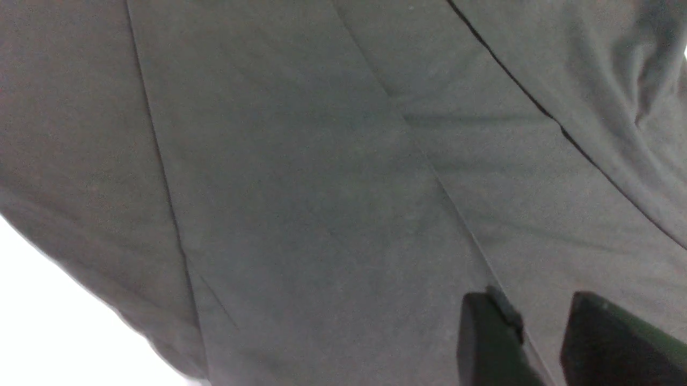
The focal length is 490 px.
Tell me how far it is between the spot at pixel <225, 51> and the spot at pixel <562, 67>. (Unit: mm) Just the number.
261
How far off is the spot at pixel <222, 327> from whoever took this picture in mm? Just the number.
298
Estimate how far the spot at pixel <433, 180> lies from the spot at pixel <415, 137> in the physical scene. (Unit: mm) Just the number.
35
How far off is the spot at pixel <370, 297> from the spot at pixel <536, 47> in mm? Just the number.
241
Which is closer: the spot at pixel <370, 297>, the spot at pixel <562, 67>?
spot at pixel <370, 297>
Is distance camera to the spot at pixel <415, 137> smaller than 600 mm? Write 1 for yes and 0 for no.
1
What's the camera's distance to the spot at pixel <225, 51> in mm? Just the number.
349
